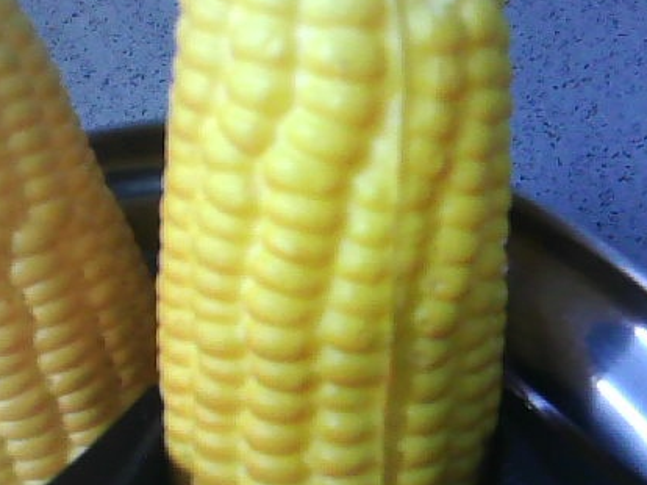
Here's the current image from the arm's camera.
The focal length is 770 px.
Query: What's the depth of the spot at pixel (193, 323) in this frame, in inches?
Result: 3.5 inches.
Query: For this image, determine the depth of the spot at pixel (630, 7). I need it in inches.
Result: 12.5 inches.
Query: Estimate how far from the lens the spot at pixel (102, 113) is. I need it in inches.
Result: 14.6 inches.
Query: What's the spatial distance between the spot at pixel (630, 7) and the spot at pixel (463, 479), in inches?
Result: 10.8 inches.
Query: Depth to the spot at pixel (530, 39), please. I need it in inches.
Result: 12.8 inches.
Query: Of the two, the spot at pixel (557, 363) and the spot at pixel (463, 479), which one is farther back?
Result: The spot at pixel (557, 363).
Query: Can you tell how far the spot at pixel (453, 462) is from the camera, in inches?
Result: 3.8 inches.
